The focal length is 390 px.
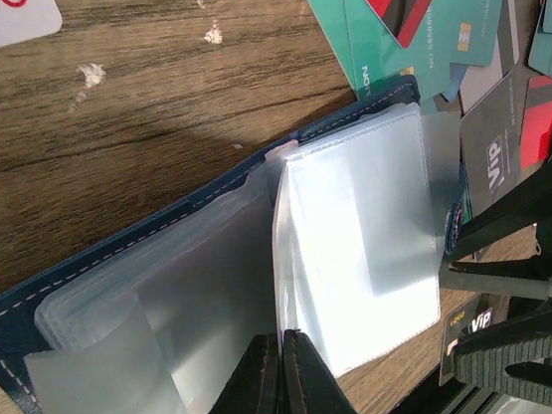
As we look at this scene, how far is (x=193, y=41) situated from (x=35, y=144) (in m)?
0.05

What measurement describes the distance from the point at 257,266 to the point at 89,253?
0.158 feet

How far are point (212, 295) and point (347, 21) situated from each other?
9.7 centimetres

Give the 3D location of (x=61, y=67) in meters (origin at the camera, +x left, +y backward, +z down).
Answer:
(0.047, -0.085, -0.031)

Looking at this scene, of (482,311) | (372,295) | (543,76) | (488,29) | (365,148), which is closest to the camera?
(365,148)

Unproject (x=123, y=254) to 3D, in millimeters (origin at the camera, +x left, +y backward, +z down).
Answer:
(38, -98, 12)

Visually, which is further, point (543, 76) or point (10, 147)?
point (543, 76)

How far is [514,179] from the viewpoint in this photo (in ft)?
0.77

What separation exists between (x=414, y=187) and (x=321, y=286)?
0.05 metres

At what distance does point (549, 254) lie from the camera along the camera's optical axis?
0.558ft

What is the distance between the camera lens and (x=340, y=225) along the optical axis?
13.4 centimetres

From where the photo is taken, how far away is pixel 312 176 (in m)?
0.12

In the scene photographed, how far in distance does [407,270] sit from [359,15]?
9.4 cm

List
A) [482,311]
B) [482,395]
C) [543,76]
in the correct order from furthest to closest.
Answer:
[482,395] > [482,311] > [543,76]

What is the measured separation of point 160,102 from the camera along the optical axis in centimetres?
10.0

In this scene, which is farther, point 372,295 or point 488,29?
point 488,29

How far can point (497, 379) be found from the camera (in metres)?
0.12

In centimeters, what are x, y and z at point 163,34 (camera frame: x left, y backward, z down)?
(2.8, -9.6, -4.2)

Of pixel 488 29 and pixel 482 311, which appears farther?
pixel 482 311

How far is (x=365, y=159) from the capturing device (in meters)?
0.13

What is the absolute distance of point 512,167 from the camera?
0.23 meters

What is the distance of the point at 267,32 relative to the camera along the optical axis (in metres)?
0.11
